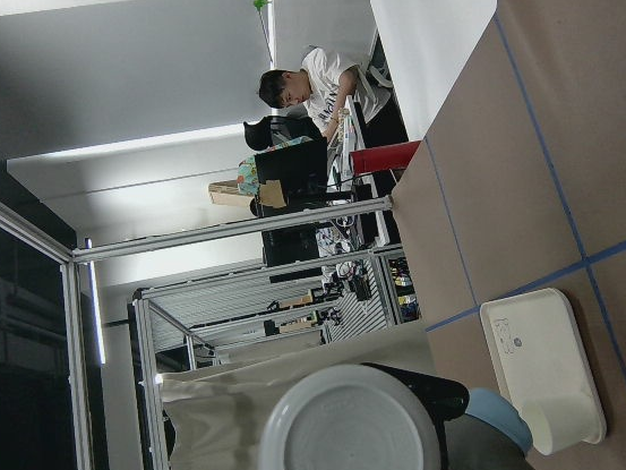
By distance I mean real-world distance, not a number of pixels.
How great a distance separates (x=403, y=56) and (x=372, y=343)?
1040mm

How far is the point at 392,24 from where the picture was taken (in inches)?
61.80

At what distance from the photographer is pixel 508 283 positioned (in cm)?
90.9

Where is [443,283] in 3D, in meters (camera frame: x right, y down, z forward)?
(0.310, 0.116, 1.237)

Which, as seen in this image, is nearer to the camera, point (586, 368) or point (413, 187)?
point (586, 368)

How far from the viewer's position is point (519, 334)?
2.949ft

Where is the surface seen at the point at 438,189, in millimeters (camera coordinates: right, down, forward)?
(280, -101, 1158)

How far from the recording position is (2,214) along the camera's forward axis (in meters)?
1.054

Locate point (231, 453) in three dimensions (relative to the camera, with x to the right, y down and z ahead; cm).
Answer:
(-29.2, 78.5, 189.5)

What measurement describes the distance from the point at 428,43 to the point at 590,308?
0.868 meters

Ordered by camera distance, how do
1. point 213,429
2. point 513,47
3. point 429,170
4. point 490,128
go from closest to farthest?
point 513,47, point 490,128, point 429,170, point 213,429

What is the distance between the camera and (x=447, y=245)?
3.822ft

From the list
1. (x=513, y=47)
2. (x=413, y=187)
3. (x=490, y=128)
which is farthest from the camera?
(x=413, y=187)

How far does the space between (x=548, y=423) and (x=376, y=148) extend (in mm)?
894

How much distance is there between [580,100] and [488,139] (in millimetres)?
257

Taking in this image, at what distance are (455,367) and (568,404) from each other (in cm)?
55.6

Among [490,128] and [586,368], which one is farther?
[490,128]

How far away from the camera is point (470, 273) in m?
1.071

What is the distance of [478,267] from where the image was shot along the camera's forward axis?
1.021 m

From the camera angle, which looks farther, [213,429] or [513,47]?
[213,429]

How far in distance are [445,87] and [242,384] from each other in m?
1.271

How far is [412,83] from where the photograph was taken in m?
1.482

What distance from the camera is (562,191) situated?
0.705 meters
